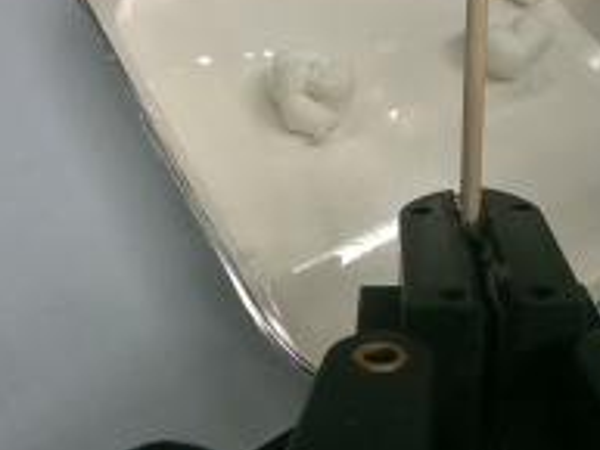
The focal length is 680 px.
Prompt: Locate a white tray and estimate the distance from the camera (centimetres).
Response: (150, 113), 15.1 cm

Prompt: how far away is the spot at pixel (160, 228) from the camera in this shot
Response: 15.7 cm

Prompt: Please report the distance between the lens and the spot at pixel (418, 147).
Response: 17.5 cm

